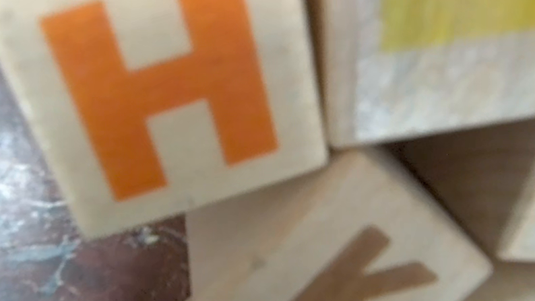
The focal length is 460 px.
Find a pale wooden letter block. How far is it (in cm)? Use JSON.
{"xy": [141, 21], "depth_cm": 4.3}
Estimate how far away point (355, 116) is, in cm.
5.0
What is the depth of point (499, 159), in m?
0.064
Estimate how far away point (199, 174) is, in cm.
5.0
